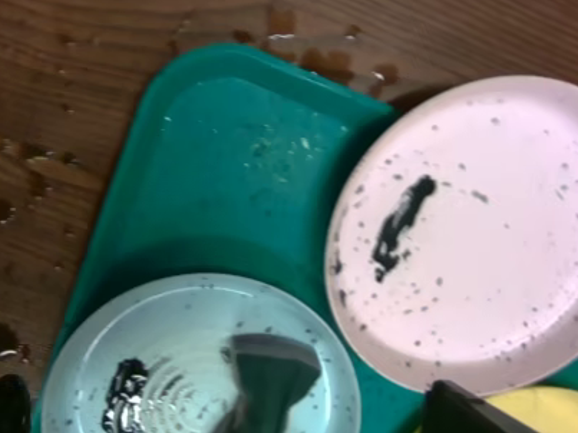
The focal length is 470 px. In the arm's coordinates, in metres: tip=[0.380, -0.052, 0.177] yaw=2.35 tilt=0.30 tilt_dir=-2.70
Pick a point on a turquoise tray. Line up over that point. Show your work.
Turquoise tray: pixel (251, 134)
Spot straight below the gripper: (193, 241)
Offset right in the image ≈ 0.034 m
Offset up in the image ≈ 0.061 m
Image right, in the arm's axes = (cos(yaw), sin(yaw)) = (cos(2.35), sin(2.35)) = (-0.703, 0.711)
Image up, in the arm's axes = (-sin(yaw), cos(yaw)) = (-0.711, -0.703)
Move = offset right * image right + offset up * image up = 0.034 * (-0.703, 0.711) + 0.061 * (-0.711, -0.703) = (-0.067, -0.019) m
New position = tip + move = (0.380, -0.052) + (-0.067, -0.019) = (0.313, -0.071) m
Distance to move = sqrt((-0.067)^2 + (-0.019)^2) = 0.070 m
Lined up before the move (within 0.02 m)? 0.070 >= 0.02, so no
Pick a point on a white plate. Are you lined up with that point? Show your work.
White plate: pixel (507, 291)
Spot straight below the gripper: (193, 241)
Offset right in the image ≈ 0.192 m
Offset up in the image ≈ -0.032 m
Image right, in the arm's axes = (cos(yaw), sin(yaw)) = (cos(2.35), sin(2.35)) = (-0.703, 0.711)
Image up, in the arm's axes = (-sin(yaw), cos(yaw)) = (-0.711, -0.703)
Move = offset right * image right + offset up * image up = 0.192 * (-0.703, 0.711) + (-0.032) * (-0.711, -0.703) = (-0.112, 0.159) m
New position = tip + move = (0.380, -0.052) + (-0.112, 0.159) = (0.268, 0.107) m
Distance to move = sqrt((-0.112)^2 + 0.159^2) = 0.194 m
Lined up (within 0.02 m)? 0.194 >= 0.02, so no
